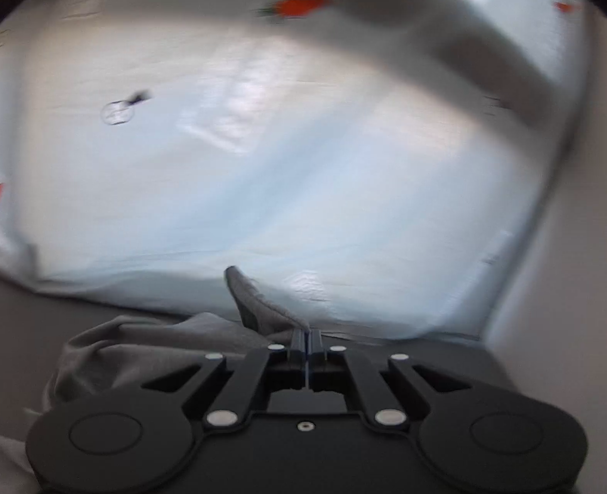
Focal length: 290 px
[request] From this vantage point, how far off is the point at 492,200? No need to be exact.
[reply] About 16 inches
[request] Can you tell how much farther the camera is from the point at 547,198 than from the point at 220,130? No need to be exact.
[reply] About 5 inches
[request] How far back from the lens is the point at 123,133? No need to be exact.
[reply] About 11 inches
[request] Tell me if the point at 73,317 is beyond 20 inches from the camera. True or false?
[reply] False
